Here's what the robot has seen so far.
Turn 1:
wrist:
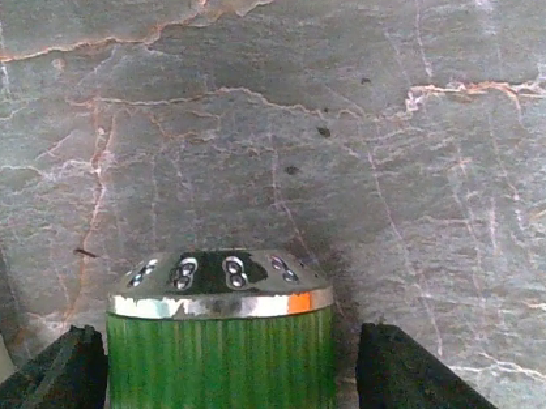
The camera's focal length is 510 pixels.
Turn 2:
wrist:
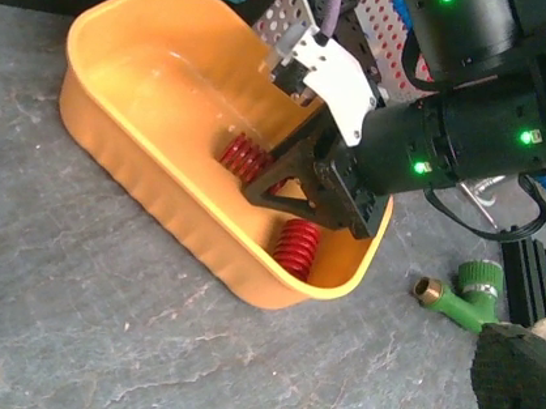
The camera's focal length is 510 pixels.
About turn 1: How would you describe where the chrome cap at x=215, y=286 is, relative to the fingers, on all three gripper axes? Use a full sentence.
To touch the chrome cap at x=215, y=286, the robot must shift its gripper 0.004 m to the left, 0.023 m up and 0.004 m back.
